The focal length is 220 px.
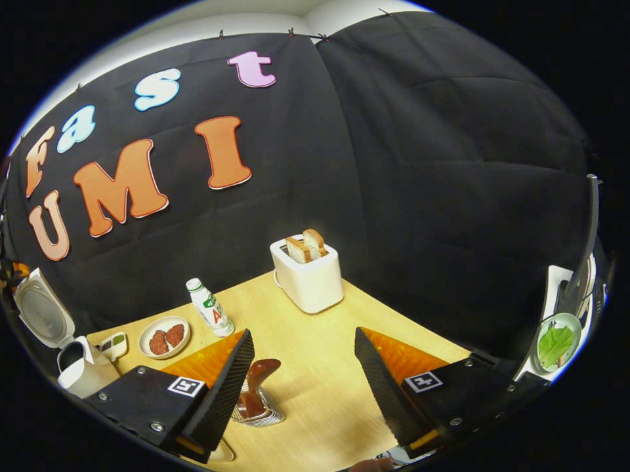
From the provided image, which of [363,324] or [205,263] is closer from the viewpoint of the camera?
[363,324]

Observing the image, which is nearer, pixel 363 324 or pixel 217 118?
pixel 363 324

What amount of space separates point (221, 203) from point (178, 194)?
166mm

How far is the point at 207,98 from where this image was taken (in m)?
0.543

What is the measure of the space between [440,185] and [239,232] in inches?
29.62

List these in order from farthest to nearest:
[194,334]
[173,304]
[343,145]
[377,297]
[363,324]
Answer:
1. [377,297]
2. [343,145]
3. [173,304]
4. [194,334]
5. [363,324]

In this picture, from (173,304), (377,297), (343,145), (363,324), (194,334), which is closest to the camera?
(363,324)

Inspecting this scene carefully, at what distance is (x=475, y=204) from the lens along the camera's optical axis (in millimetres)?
538

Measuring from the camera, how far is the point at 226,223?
2.377ft

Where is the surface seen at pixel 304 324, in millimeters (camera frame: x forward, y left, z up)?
(469, 21, -244)

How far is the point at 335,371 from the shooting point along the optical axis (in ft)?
1.058

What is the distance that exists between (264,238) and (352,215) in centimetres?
43.5

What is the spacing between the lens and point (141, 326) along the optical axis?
49.9cm

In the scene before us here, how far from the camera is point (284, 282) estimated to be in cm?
56.3

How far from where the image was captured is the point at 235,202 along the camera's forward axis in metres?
0.723

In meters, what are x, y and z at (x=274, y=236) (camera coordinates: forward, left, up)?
(0.836, 0.161, -0.001)

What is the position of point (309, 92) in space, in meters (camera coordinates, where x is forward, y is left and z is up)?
(0.700, 0.008, 0.692)

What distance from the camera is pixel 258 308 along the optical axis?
56.2 centimetres

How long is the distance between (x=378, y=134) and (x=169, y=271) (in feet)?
3.309

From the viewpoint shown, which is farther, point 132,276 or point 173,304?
point 173,304

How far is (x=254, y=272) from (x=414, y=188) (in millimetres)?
730

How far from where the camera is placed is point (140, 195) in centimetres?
52.9

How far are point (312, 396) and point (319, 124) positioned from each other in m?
0.993
